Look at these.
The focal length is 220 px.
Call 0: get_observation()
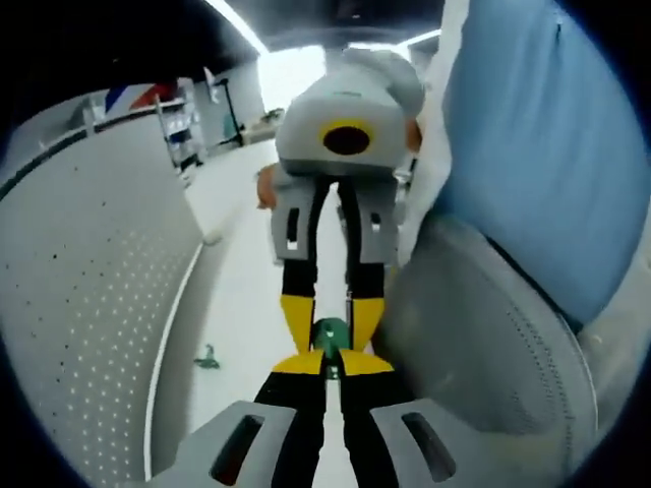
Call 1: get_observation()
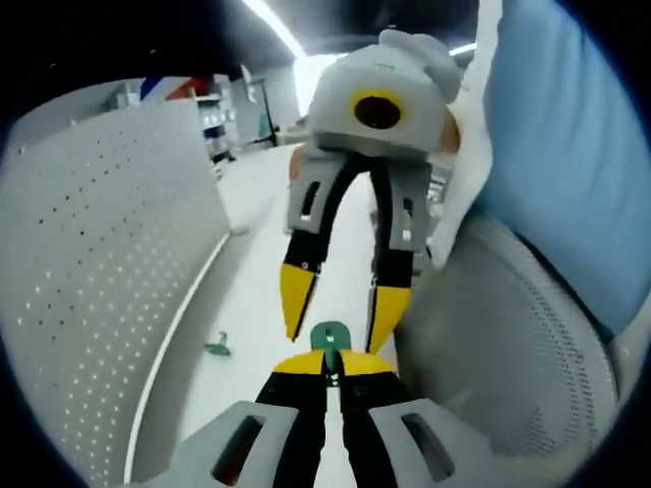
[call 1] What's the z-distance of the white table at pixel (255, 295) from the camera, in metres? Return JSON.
{"result_m": 0.352}
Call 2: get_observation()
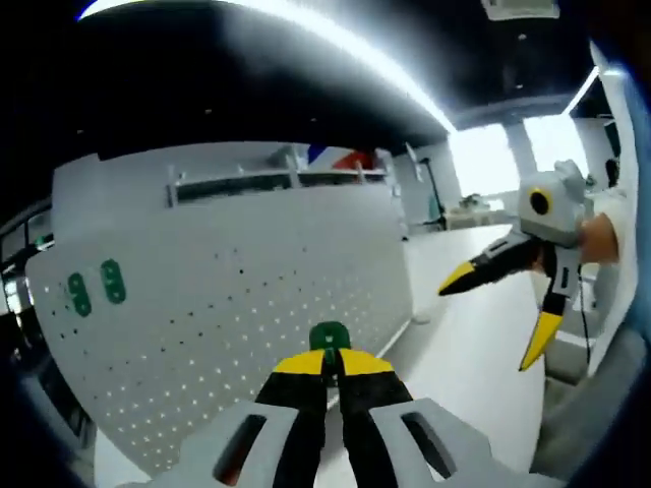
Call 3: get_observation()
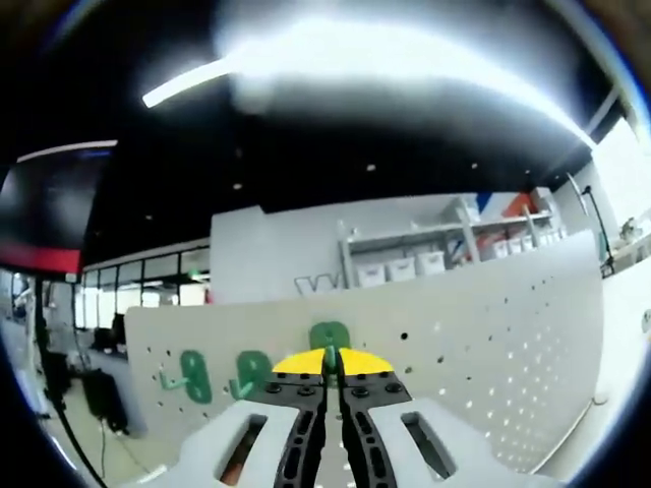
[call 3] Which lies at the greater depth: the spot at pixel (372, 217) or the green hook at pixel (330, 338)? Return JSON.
{"result": "spot at pixel (372, 217)"}
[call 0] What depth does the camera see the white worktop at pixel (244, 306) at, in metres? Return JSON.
{"result_m": 0.344}
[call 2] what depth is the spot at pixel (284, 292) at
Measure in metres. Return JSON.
{"result_m": 0.287}
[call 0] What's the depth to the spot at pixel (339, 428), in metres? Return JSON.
{"result_m": 0.184}
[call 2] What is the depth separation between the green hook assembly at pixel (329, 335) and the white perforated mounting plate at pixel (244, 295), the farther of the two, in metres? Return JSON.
{"result_m": 0.120}
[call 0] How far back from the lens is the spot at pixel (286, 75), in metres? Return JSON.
{"result_m": 3.753}
